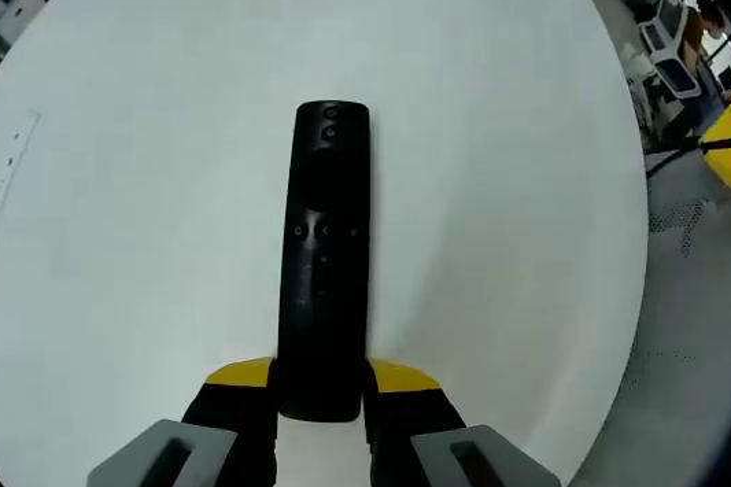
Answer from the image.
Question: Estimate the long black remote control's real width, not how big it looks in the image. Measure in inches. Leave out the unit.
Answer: 1.4

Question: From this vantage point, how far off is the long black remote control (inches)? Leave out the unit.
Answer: 4.0

